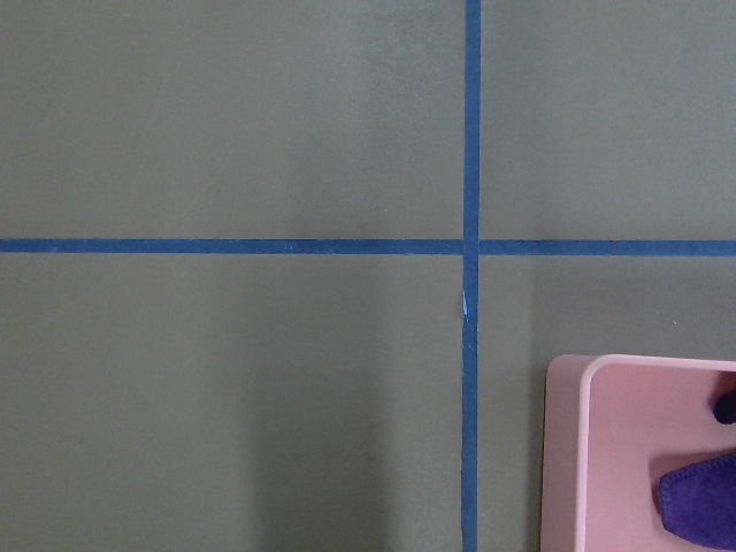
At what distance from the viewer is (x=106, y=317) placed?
0.37m

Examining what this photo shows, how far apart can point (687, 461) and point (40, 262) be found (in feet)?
1.46

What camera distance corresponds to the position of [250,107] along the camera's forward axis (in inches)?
14.34

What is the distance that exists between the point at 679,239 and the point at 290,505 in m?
0.30

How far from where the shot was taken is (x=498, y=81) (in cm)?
35.0

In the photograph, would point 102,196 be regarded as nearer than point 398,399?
No

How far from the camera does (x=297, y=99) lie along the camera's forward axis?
1.186 ft

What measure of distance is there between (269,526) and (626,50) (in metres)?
0.39

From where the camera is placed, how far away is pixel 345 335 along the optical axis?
351mm

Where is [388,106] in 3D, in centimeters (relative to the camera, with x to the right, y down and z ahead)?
(1.2, -11.2, 35.6)

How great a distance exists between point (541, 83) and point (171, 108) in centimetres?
25.0

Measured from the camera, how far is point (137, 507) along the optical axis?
357mm

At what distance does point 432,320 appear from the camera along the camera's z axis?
13.62 inches

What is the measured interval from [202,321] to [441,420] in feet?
0.56

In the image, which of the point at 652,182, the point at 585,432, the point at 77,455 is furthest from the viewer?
the point at 77,455

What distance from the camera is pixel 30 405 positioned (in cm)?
36.9

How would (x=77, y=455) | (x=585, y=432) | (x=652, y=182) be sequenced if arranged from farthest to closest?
1. (x=77, y=455)
2. (x=652, y=182)
3. (x=585, y=432)

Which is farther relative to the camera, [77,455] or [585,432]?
[77,455]

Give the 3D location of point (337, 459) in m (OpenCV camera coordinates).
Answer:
(-0.021, 0.121, 0.347)

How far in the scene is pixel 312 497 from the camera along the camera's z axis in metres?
0.35

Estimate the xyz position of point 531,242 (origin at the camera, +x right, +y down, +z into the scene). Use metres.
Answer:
(0.105, -0.021, 0.343)

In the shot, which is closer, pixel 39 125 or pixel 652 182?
pixel 652 182

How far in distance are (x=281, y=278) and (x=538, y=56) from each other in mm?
224
